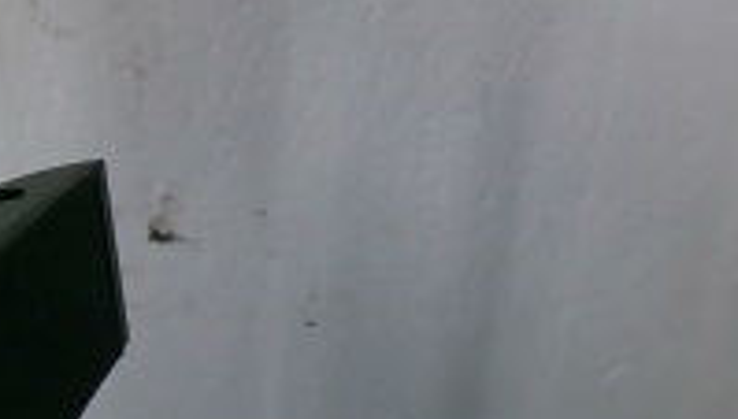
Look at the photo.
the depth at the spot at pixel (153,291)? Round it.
Seen from the camera, the spot at pixel (153,291) lies at a depth of 21 cm.

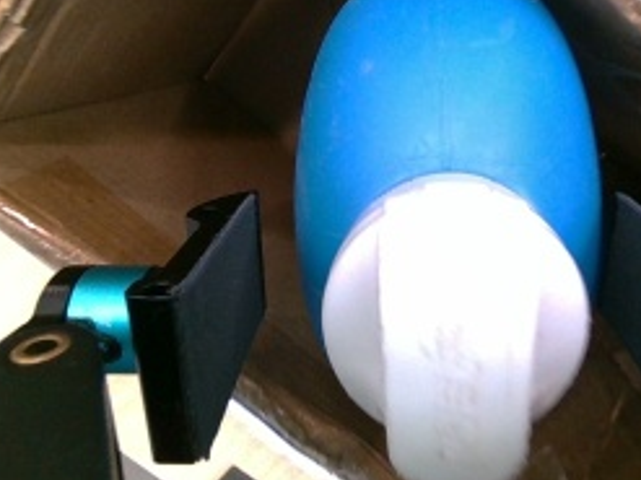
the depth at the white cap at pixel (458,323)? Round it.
Seen from the camera, the white cap at pixel (458,323) lies at a depth of 6 cm.

